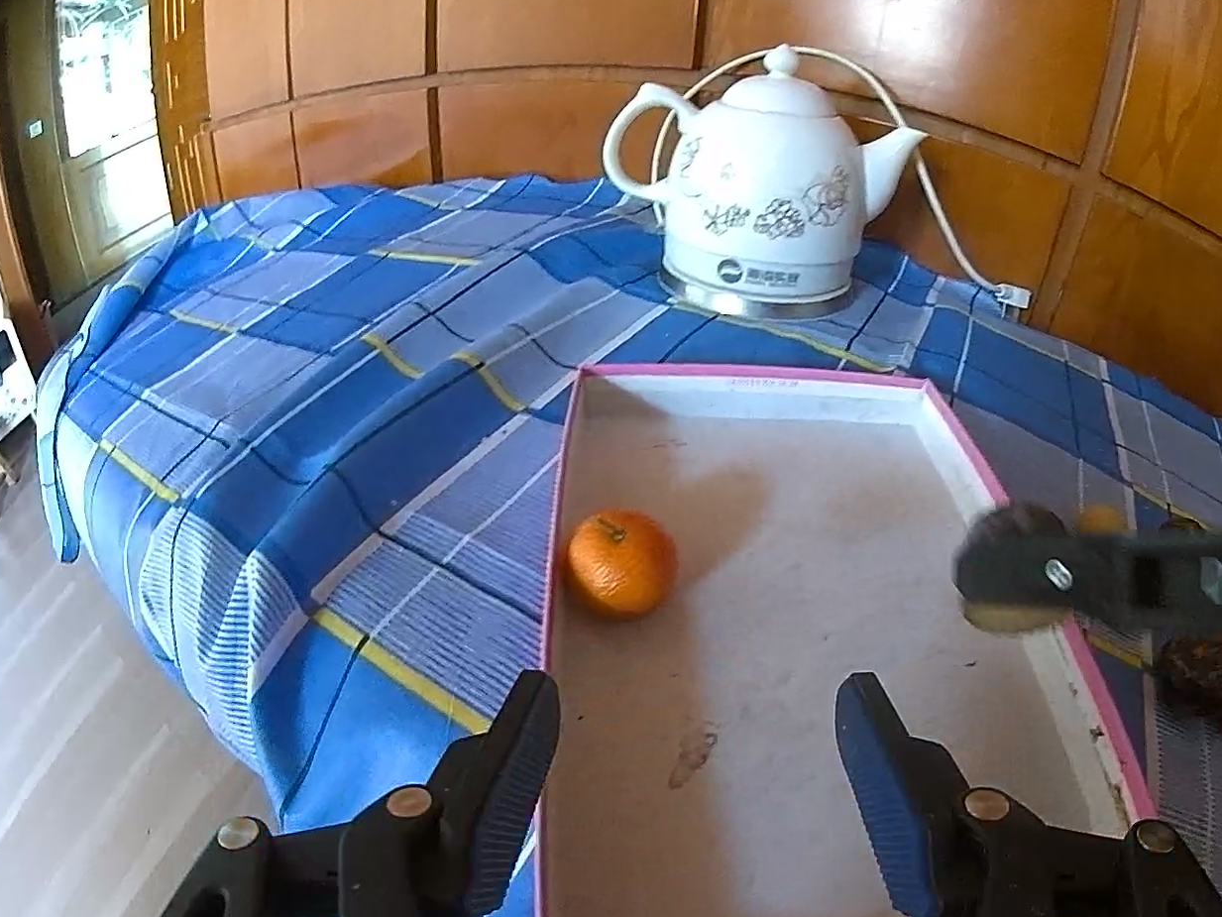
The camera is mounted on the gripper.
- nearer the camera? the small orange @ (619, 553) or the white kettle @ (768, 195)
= small orange
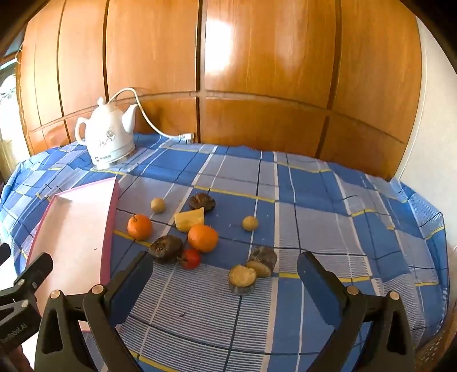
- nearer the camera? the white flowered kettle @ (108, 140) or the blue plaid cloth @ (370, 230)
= blue plaid cloth
